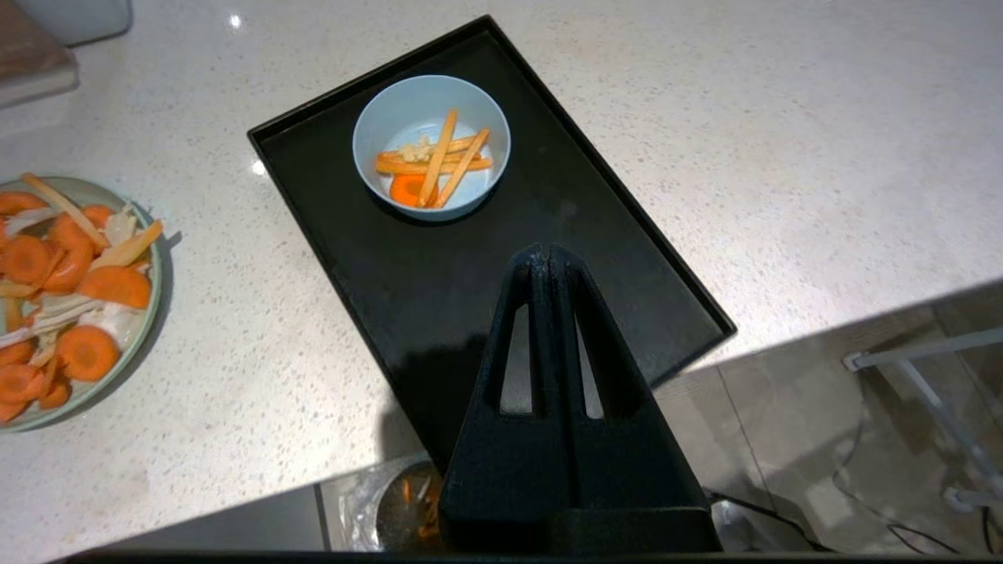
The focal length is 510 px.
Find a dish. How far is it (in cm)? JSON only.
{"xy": [405, 122], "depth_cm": 42.5}
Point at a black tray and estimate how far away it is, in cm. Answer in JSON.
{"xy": [412, 271], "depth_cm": 41.0}
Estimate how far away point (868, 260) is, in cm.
43.6
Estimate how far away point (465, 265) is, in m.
0.413
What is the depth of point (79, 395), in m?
0.350
